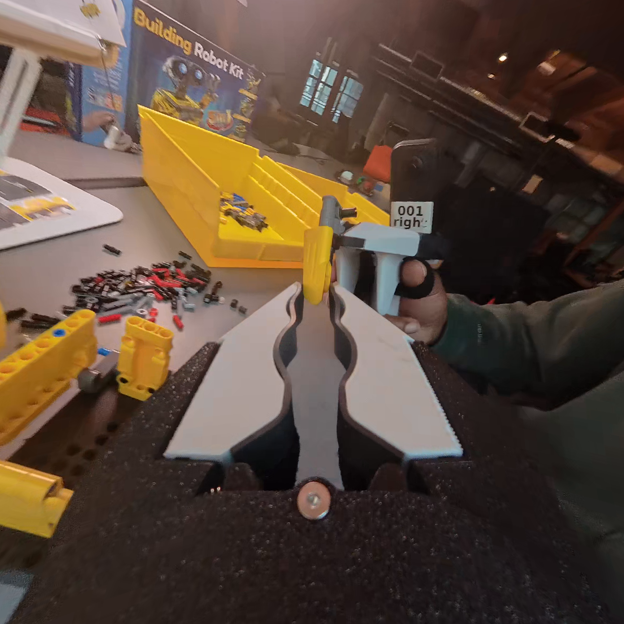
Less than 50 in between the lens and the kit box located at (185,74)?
Yep
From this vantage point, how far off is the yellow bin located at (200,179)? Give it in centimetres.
33.6 cm
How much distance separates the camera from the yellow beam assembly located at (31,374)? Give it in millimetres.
131 mm
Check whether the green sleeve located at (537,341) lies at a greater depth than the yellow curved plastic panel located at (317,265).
Yep
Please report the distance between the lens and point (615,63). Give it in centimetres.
271.7 cm
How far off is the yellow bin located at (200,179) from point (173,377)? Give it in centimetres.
31.5 cm
